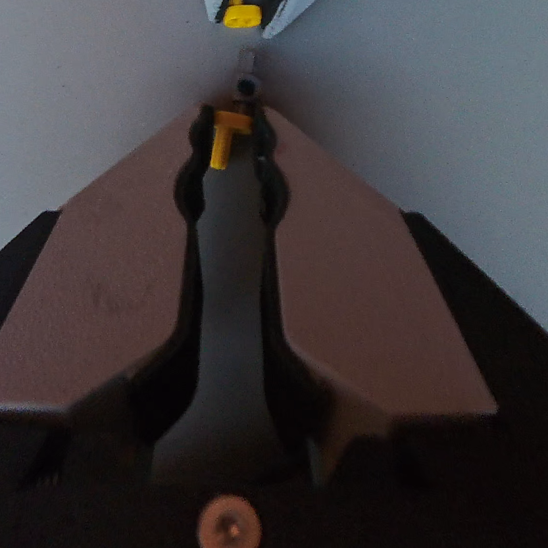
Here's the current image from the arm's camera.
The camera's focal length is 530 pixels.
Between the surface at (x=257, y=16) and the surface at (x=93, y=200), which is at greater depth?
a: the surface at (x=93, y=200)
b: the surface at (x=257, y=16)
b: the surface at (x=257, y=16)

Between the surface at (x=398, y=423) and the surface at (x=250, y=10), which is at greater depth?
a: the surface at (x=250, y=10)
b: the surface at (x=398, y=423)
a: the surface at (x=250, y=10)

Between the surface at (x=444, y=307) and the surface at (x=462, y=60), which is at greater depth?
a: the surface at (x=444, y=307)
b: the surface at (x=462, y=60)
b: the surface at (x=462, y=60)

